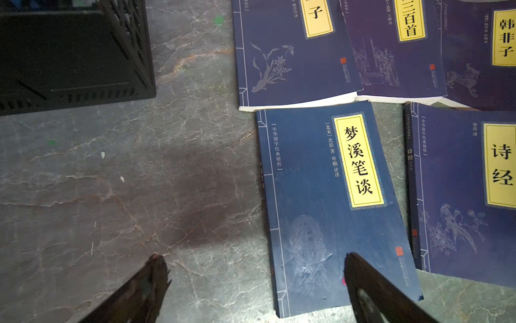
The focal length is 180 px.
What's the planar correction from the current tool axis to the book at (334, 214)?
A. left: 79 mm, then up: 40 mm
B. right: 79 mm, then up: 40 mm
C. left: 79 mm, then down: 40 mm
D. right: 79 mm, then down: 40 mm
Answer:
D
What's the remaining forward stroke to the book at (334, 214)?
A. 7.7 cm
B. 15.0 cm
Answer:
A
